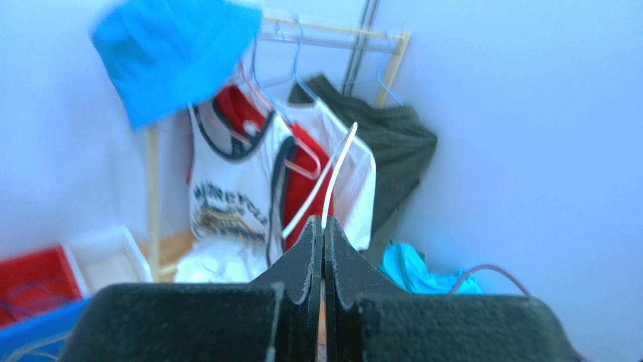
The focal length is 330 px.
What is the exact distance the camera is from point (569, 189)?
25.17 inches

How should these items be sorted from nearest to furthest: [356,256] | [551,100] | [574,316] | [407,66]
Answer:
[356,256]
[551,100]
[574,316]
[407,66]

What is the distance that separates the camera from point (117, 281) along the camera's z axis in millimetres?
716

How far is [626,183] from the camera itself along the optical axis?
57.6 cm

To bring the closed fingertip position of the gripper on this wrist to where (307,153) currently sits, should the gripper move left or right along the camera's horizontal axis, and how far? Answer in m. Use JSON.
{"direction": "left", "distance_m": 0.028}

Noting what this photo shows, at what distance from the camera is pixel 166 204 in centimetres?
80.3

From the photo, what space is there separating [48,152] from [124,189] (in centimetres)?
16.0

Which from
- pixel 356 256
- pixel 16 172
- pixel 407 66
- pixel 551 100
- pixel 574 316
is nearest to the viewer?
pixel 356 256

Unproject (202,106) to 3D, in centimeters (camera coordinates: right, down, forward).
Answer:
(-24.4, -15.2, 64.0)

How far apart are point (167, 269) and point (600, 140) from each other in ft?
2.979

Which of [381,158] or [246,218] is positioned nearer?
[246,218]

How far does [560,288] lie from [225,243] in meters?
0.764

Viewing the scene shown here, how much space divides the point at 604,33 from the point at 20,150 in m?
1.017

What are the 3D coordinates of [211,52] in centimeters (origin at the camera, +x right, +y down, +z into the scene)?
(-15.9, -18.3, 44.9)

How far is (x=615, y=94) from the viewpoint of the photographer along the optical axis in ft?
1.838

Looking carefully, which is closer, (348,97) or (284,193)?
(284,193)

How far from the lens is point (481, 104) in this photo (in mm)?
726

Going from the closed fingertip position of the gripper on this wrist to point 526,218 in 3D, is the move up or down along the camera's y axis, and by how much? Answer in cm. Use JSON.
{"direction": "down", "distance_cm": 5.7}

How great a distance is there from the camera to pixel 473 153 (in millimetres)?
761

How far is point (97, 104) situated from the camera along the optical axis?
0.588 m

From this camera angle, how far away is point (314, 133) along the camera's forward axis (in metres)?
0.620

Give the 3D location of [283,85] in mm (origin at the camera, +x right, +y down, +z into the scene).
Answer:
(-109, -254, 836)

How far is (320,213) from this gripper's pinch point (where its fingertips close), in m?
0.392

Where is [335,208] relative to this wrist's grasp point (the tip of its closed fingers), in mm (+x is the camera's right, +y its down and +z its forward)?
(20, 29, 489)

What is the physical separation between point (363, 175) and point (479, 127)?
0.344 m

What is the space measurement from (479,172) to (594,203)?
22.0 cm

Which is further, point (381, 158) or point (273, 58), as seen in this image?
point (381, 158)
